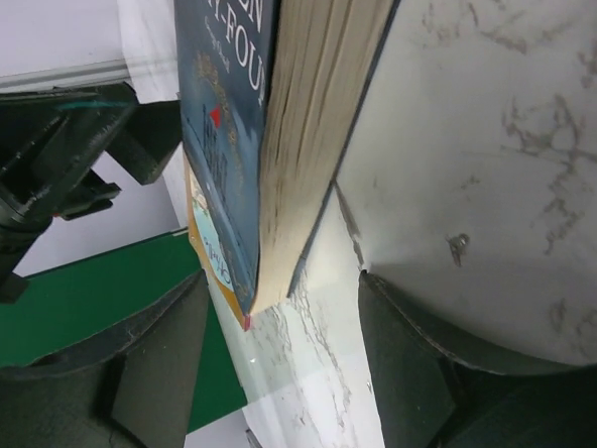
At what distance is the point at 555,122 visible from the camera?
0.073m

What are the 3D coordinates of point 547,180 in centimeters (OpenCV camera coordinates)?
(4.9, -0.9, 7.8)

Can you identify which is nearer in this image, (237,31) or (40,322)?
(237,31)

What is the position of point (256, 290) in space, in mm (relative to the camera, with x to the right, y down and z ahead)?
(-21, 33, 197)

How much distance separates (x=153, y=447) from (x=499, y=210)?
0.095 m

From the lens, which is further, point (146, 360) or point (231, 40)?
point (231, 40)

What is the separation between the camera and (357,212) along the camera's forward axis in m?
0.145

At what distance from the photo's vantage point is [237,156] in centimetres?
17.1

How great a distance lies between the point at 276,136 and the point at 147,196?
0.663 m

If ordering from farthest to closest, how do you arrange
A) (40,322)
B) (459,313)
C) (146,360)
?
(40,322) → (459,313) → (146,360)

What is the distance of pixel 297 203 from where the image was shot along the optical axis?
6.21 inches

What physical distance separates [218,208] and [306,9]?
0.520 feet

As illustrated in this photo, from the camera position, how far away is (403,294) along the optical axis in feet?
0.439

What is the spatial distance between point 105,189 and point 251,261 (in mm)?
149

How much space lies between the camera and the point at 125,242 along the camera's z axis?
70.5 centimetres

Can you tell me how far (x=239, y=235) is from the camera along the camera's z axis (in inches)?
7.98

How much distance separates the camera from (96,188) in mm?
268

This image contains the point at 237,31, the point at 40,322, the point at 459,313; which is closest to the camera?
the point at 459,313

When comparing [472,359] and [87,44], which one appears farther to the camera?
[87,44]

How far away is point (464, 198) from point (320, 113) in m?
0.049

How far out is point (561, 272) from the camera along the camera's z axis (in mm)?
81

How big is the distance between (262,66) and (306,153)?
0.102 feet

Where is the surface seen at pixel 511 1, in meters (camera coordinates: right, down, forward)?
(0.039, -0.041, 0.073)
